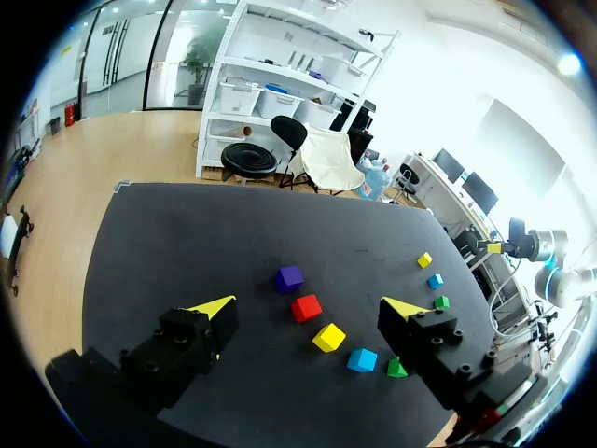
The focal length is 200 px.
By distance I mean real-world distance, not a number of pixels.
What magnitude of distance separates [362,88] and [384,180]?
3.428 feet

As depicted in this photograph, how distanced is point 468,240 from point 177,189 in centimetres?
253.1

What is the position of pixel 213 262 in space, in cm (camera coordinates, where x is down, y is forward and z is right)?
(5.3, 27.7, -14.7)

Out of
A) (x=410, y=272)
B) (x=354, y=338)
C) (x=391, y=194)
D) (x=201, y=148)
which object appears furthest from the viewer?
(x=391, y=194)

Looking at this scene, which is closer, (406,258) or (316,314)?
(316,314)

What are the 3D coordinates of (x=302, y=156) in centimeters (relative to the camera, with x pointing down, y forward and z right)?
(-50.2, 130.8, -3.5)

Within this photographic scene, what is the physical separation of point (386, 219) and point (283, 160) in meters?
1.386

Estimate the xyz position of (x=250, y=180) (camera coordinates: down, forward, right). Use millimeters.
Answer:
(-423, 1657, -507)

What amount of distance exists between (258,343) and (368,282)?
251mm

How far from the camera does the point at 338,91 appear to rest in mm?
1227

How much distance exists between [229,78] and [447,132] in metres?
3.211

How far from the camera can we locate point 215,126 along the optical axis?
1.320 meters

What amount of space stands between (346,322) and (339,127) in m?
1.748

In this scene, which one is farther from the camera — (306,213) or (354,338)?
(306,213)

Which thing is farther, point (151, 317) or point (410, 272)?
point (410, 272)

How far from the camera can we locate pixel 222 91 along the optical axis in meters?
0.958

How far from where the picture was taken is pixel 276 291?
0.960ft

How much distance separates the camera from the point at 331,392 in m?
0.208

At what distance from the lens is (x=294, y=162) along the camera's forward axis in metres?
1.385

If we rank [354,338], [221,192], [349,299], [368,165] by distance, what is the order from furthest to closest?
[368,165]
[221,192]
[349,299]
[354,338]

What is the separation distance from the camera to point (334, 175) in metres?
1.541

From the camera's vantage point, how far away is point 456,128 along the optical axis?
2307mm

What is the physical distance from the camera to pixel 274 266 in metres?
0.322
